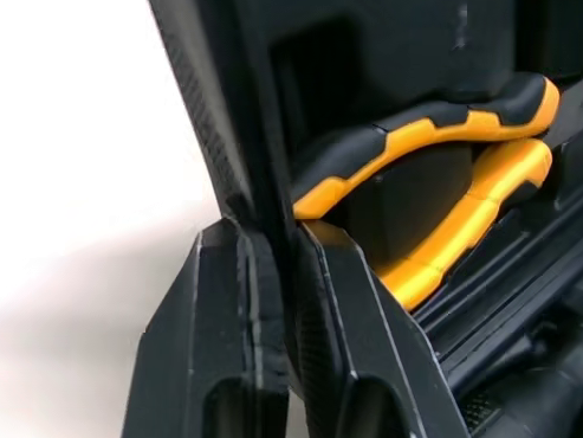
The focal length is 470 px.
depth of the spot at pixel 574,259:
14.1 cm
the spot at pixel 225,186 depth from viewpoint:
8.7 cm
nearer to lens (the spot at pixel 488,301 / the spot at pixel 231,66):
the spot at pixel 231,66
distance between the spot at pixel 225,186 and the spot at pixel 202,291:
2.7 cm
